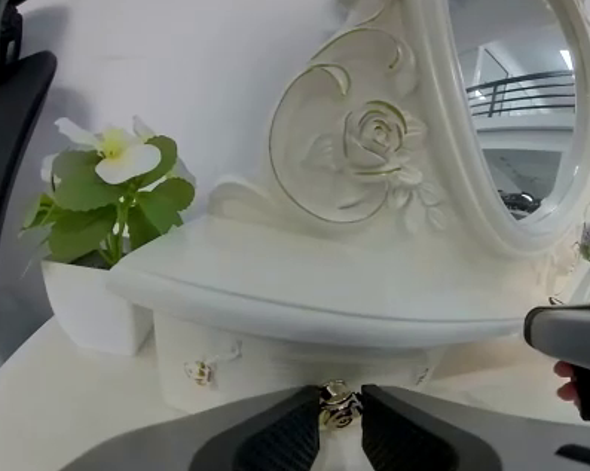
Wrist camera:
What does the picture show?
A gripper reaches toward a small drawer on an ornate white vanity with a mirror, beside a potted plant with a white flower.
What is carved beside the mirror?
A rose with leaves and scrolls
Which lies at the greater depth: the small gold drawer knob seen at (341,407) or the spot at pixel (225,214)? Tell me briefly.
the spot at pixel (225,214)
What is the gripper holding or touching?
Its jaws are around an ornate gold knob on the drawer.
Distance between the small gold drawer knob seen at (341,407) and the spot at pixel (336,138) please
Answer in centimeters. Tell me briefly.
About 18.3 cm apart.
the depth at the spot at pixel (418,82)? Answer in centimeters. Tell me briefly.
Maybe 17.3 cm.
